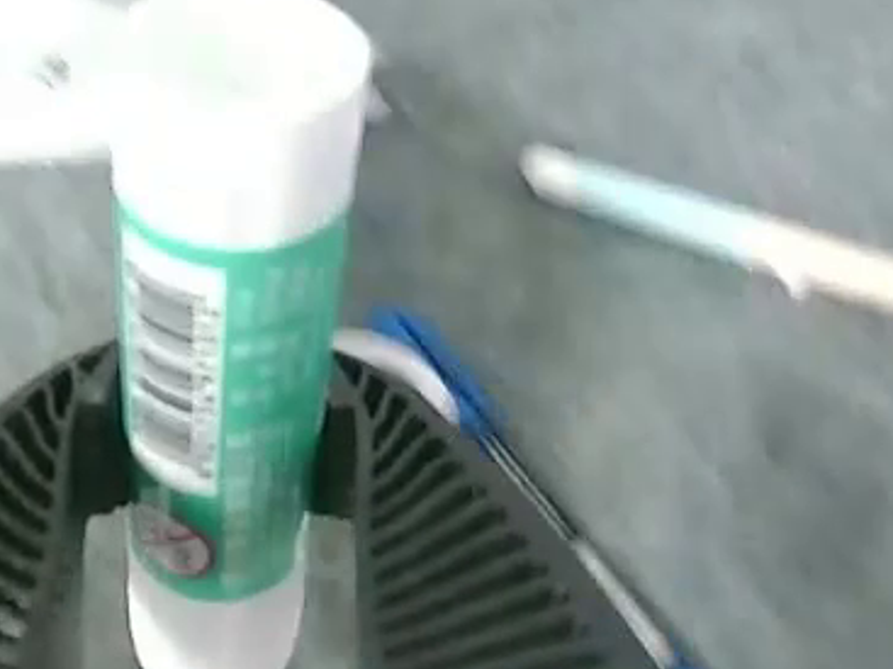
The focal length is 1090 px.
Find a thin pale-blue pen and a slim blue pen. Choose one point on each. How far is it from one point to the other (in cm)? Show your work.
Thin pale-blue pen: at (753, 242), depth ≈ 30.1 cm
Slim blue pen: at (441, 361), depth ≈ 30.0 cm
Difference in the image plane ≈ 9.1 cm
Depth difference = 30.1 − 30.0 = 0.1 cm
Total distance = √(difference in the image plane² + depth difference²) = √(9.1² + 0.1²) = 9.1 cm
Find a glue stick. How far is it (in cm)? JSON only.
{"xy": [229, 288], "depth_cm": 9.9}
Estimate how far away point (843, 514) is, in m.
0.265
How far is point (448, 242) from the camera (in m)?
0.320
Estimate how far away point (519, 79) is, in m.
0.342
